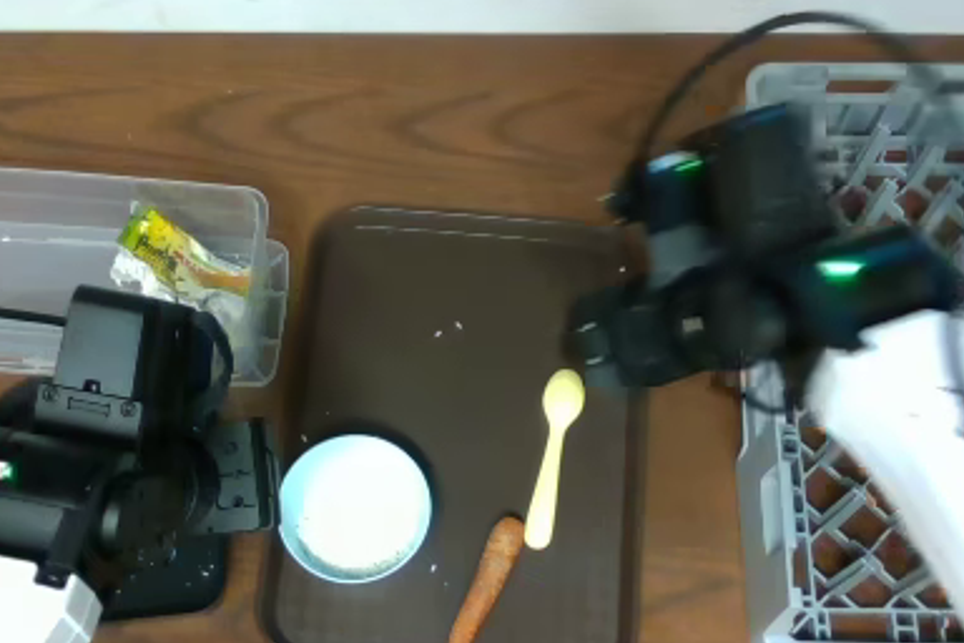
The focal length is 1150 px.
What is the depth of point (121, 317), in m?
0.529
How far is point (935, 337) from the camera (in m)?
0.496
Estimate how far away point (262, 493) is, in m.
0.667
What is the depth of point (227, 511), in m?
0.649
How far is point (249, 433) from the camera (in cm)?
64.6
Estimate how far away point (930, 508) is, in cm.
47.3
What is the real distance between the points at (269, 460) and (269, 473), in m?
0.007
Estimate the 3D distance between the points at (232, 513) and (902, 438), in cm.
35.5
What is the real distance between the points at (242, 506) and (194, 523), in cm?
2.9
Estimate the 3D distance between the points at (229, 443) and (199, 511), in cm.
4.2
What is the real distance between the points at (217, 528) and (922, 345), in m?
0.379
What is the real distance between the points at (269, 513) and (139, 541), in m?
0.153
